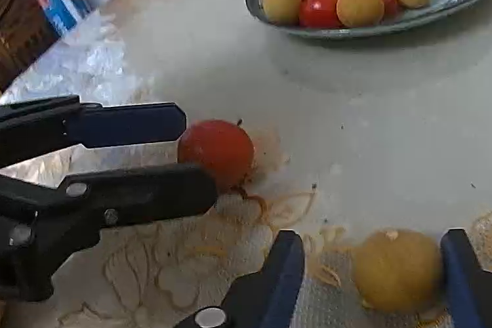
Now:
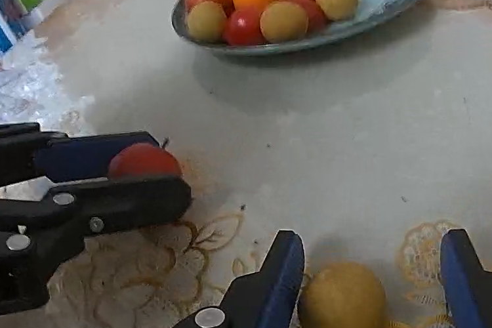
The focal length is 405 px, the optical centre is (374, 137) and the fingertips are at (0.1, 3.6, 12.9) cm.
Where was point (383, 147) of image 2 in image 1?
[454, 134]
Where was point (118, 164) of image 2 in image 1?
[187, 140]
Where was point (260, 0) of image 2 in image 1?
out of view
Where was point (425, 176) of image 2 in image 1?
out of view
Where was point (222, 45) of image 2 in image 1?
[297, 27]
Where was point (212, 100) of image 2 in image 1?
[285, 80]
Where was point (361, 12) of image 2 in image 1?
[435, 0]
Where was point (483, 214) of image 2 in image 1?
out of view
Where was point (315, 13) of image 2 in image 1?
out of view
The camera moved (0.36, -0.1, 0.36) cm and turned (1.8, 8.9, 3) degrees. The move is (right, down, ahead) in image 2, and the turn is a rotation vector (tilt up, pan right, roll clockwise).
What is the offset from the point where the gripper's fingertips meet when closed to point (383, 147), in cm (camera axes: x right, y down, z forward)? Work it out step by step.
Match in image 1: (454, 134)
Lens distortion: small
Corrected for the turn = (454, 134) rotated by (-1.8, -8.9, -3) degrees = (390, 144)
Shift in x = 390 - 383 = 7 px, too small to triangulate
Depth by eye ≈ 16.5 cm
Right of the camera = (x - centre x) * depth / focal length = (383 - 374) * 16.5 / 405 = 0.4 cm
Down from the camera = (y - centre y) * depth / focal length = (147 - 137) * 16.5 / 405 = 0.4 cm
Offset = (right, down, depth) - fingertips = (0.4, 0.4, 16.5) - (0.1, 3.6, 12.9) = (0.3, -3.2, 3.6) cm
Would the fingertips close on that exact spot? no
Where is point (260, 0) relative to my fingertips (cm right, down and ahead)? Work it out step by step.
Match in image 1: out of view, so can't triangulate
Depth by eye ≈ 21.1 cm
Right of the camera ≈ -6.4 cm
Down from the camera ≈ -7.7 cm
Offset = (right, down, depth) - fingertips = (-6.4, -7.7, 21.1) - (0.1, 3.6, 12.9) = (-6.5, -11.3, 8.2) cm
Would the fingertips close on that exact spot? no
